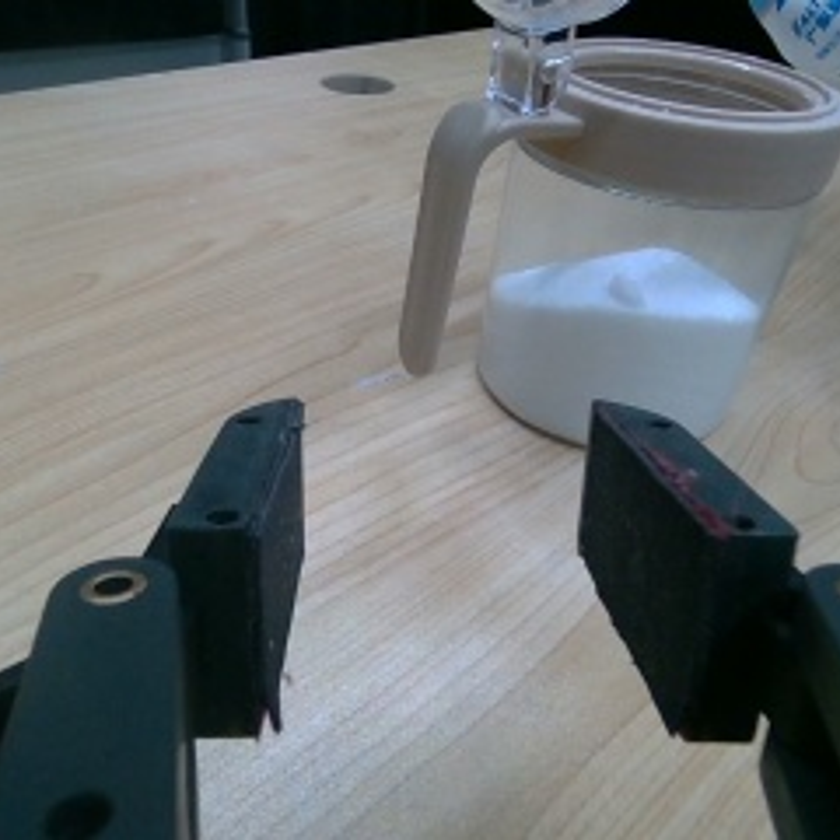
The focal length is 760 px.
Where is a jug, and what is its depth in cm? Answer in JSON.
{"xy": [677, 138], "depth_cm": 16.1}
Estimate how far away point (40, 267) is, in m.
0.282
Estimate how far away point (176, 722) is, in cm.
5.3
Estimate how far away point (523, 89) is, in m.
0.166
